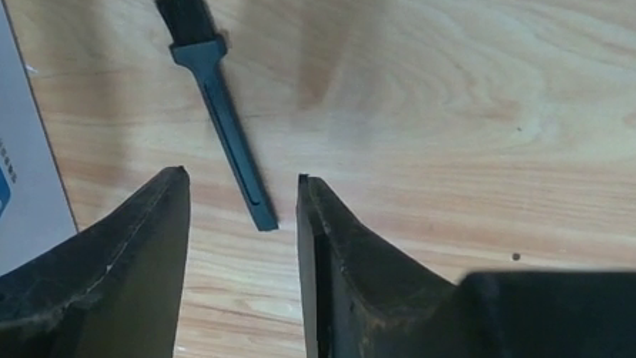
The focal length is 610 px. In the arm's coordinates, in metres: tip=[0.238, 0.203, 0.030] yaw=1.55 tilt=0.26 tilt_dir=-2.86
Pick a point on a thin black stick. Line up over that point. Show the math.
Thin black stick: pixel (216, 106)
Where the gripper would land: (247, 141)
Offset right in the image ≈ -0.008 m
Offset up in the image ≈ 0.012 m
Image right, in the arm's axes = (cos(yaw), sin(yaw)) = (cos(1.55), sin(1.55)) = (0.021, 1.000)
Image up, in the arm's axes = (-sin(yaw), cos(yaw)) = (-1.000, 0.021)
Move = offset right × image right + offset up × image up = -0.008 × (0.021, 1.000) + 0.012 × (-1.000, 0.021) = (-0.012, -0.008) m
New position = tip + move = (0.238, 0.203) + (-0.012, -0.008) = (0.226, 0.195) m
Distance to move = √((-0.012)² + (-0.008)²) = 0.014 m
Lined up already (within 0.02 m)? 0.014 < 0.02, so yes
